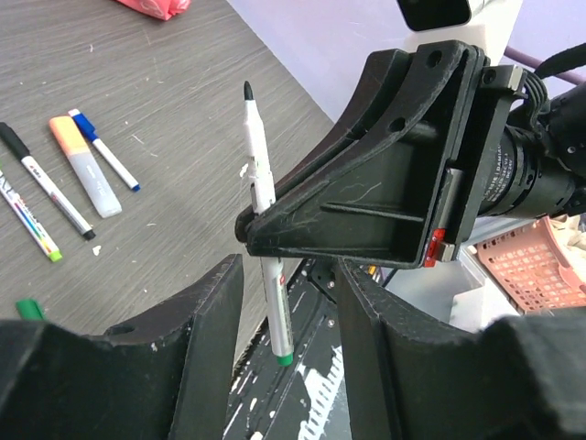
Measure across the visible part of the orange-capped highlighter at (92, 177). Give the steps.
Actual span ≈ 11.7 cm
Edges: (58, 117), (113, 214)
Span in pixels = √((113 - 58)² + (214 - 117)²) = 112 px
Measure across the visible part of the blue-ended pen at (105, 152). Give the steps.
Actual span ≈ 10.9 cm
Edges: (72, 110), (135, 191)
Span in pixels = √((135 - 72)² + (191 - 110)²) = 103 px
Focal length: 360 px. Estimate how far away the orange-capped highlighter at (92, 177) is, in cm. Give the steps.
Distance from the camera = focal length · actual span / span in pixels = 360 · 11.7 / 112 = 37.6 cm
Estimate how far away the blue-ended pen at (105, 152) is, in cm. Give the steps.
Distance from the camera = focal length · actual span / span in pixels = 360 · 10.9 / 103 = 38.1 cm
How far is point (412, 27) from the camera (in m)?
0.187
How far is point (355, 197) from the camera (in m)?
0.158
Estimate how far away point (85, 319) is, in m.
0.328
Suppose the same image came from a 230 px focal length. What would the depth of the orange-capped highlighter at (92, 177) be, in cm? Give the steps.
Distance from the camera = focal length · actual span / span in pixels = 230 · 11.7 / 112 = 24.0 cm
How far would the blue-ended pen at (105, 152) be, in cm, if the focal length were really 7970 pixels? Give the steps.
Distance from the camera = focal length · actual span / span in pixels = 7970 · 10.9 / 103 = 843.4 cm
